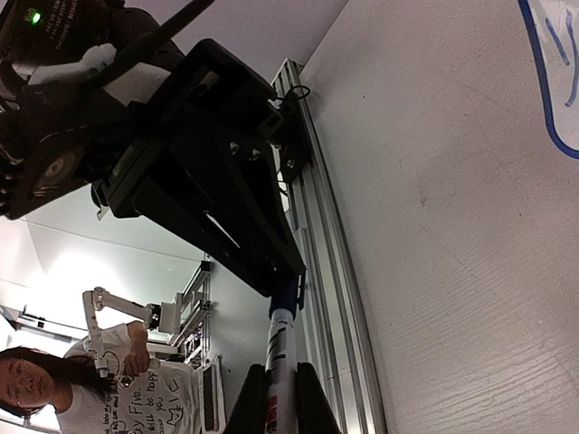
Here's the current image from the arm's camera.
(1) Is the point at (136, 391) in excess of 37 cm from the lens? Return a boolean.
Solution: True
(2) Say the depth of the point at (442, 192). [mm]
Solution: 247 mm
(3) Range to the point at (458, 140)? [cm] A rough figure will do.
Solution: 24 cm
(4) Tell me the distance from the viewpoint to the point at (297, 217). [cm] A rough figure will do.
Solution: 45 cm
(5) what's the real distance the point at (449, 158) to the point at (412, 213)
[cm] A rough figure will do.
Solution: 6 cm
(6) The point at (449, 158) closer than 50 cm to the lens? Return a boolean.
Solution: True
